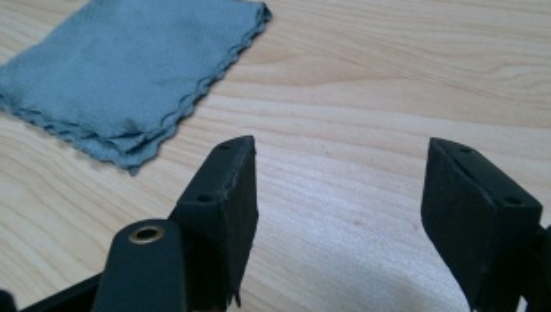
The camera is separated from the cloth at x=129, y=61 by 0.22m.
The estimated depth of the spot at pixel x=141, y=227 from the camera is 0.07m.
Checking the spot at pixel x=68, y=255 against the spot at pixel x=261, y=107, the farther from the camera turns out to be the spot at pixel x=261, y=107.
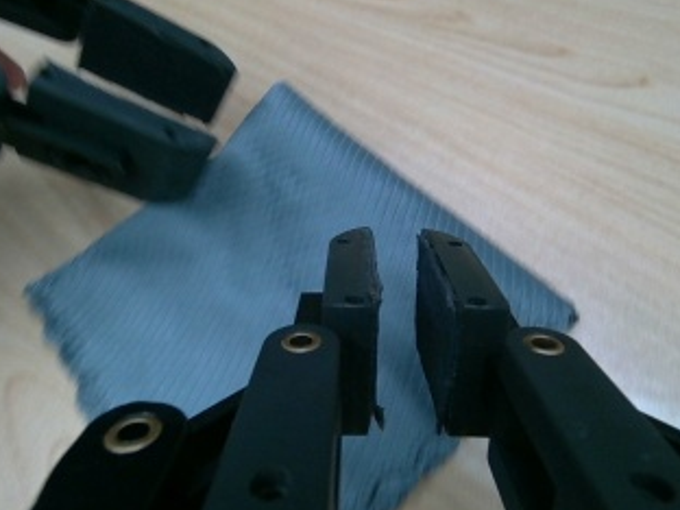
The camera is separated from the spot at pixel x=646, y=288 by 0.13m.
The estimated depth of the spot at pixel x=596, y=273 from the camera is 0.14m.
Checking the spot at pixel x=646, y=323 against the cloth at x=221, y=264, the farther from the camera turns out to be the cloth at x=221, y=264.
